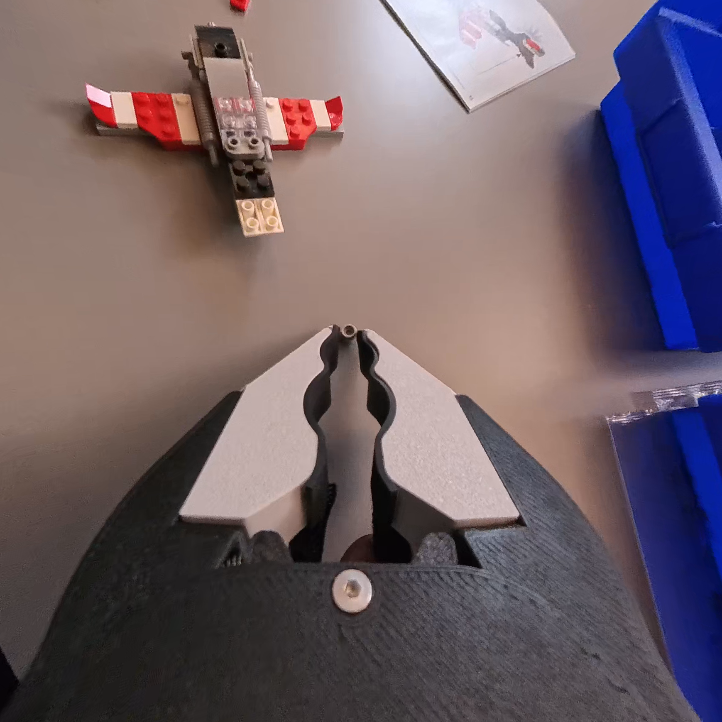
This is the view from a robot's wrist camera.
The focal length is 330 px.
Relative to the camera, the small grey stud at pixel (x=348, y=330) sits at a depth of 16 cm.
In camera coordinates, the lego plane at pixel (x=230, y=135) has a depth of 13 cm.
Of the two, the spot at (x=460, y=448) and the spot at (x=417, y=72), the farther is the spot at (x=417, y=72).
